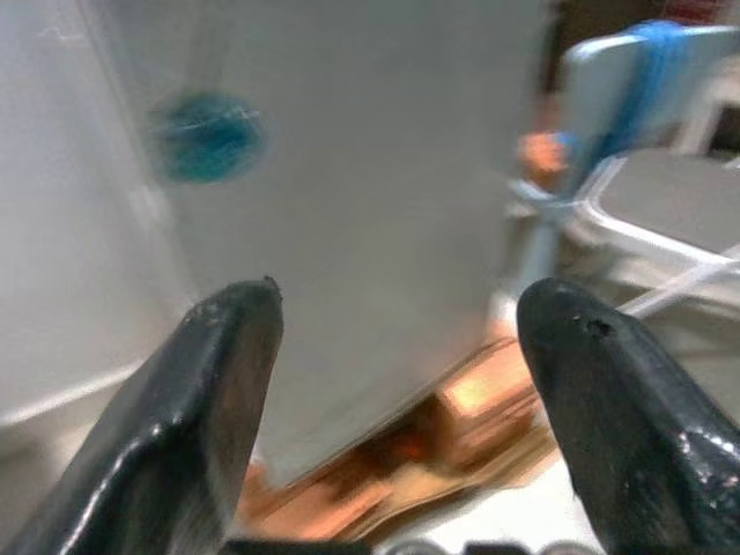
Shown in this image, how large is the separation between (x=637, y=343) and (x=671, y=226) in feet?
2.837

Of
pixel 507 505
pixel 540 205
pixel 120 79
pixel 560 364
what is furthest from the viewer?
pixel 540 205

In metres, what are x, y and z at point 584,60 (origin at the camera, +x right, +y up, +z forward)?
(0.382, 0.390, 0.826)

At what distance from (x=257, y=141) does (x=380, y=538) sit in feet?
2.305

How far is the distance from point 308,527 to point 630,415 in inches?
31.42

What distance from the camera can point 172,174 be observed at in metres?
0.342

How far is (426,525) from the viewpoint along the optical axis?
812 millimetres

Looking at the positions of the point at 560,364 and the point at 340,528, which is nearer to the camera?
the point at 560,364

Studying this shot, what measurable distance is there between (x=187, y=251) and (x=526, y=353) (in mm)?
342

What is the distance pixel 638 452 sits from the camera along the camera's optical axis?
6.3 cm

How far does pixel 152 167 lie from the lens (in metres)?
0.344

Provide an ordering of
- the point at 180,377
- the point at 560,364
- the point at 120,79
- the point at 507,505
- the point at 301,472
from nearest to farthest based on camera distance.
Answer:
the point at 180,377
the point at 560,364
the point at 120,79
the point at 301,472
the point at 507,505

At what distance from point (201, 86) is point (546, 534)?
0.856 metres

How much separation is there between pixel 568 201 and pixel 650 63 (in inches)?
12.08

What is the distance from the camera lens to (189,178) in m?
0.351

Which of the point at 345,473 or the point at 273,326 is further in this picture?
the point at 345,473

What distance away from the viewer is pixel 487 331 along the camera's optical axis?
830 mm

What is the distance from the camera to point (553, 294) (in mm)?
92

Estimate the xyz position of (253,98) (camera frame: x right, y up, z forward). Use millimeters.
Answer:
(-88, 134, 348)

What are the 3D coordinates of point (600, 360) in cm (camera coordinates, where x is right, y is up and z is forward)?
(3.5, -1.3, 7.1)

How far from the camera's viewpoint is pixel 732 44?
894 mm

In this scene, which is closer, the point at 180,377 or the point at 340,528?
the point at 180,377

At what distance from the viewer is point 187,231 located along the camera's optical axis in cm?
37.5
